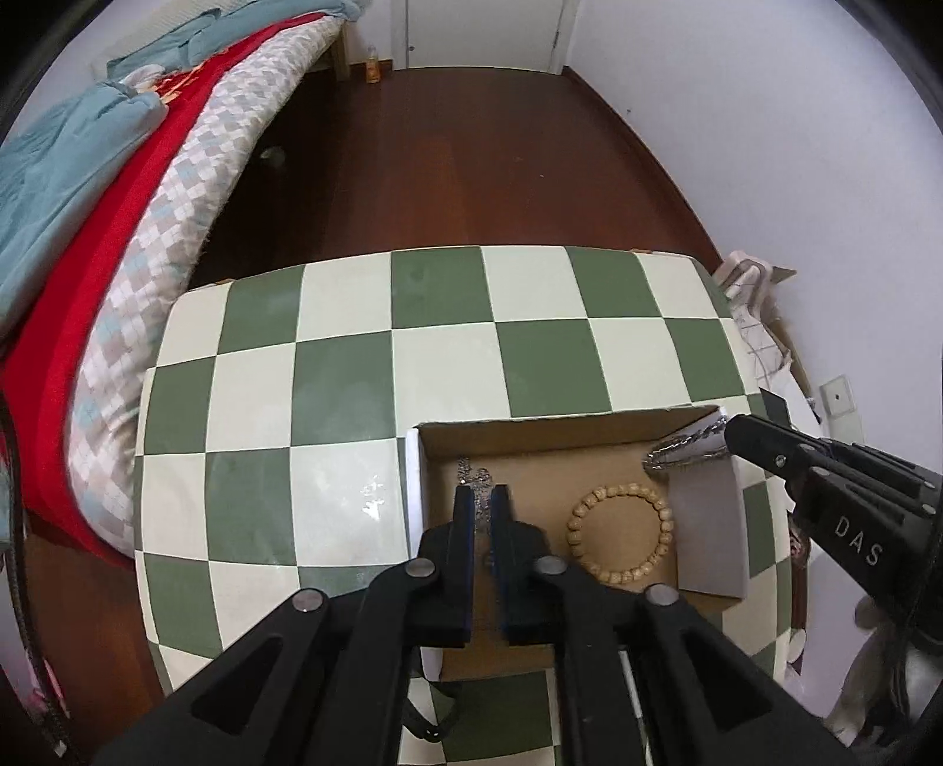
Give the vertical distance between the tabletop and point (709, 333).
Its height is 0 mm.
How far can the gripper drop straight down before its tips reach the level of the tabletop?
I'd estimate 97 mm.
